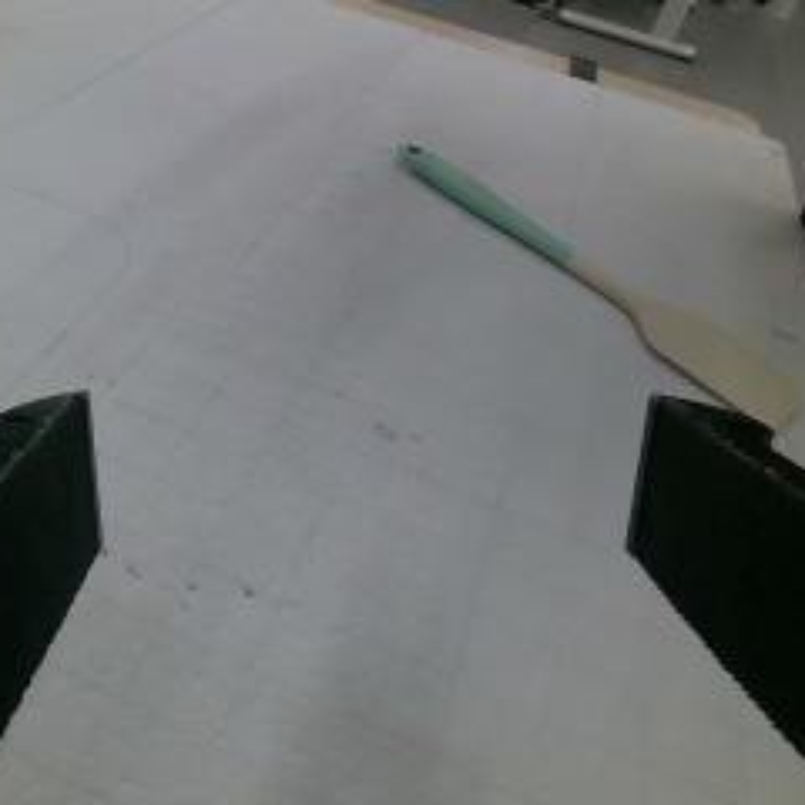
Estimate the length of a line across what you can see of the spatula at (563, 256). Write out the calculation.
Physical size ≈ 20.6 cm
Edge pixels: (401, 148), (794, 411)
Size in pixels = sqrt((794 - 401)^2 + (411 - 148)^2) = 473 px
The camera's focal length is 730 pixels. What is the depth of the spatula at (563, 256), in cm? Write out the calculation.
Depth = focal length * physical size / size in pixels = 730 * 20.6 / 473 = 31.8 cm
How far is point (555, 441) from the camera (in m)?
0.246
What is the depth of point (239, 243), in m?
0.298
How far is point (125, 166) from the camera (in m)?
0.325
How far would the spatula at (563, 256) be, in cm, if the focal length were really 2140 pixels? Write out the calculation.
Depth = focal length * physical size / size in pixels = 2140 * 20.6 / 473 = 93.2 cm
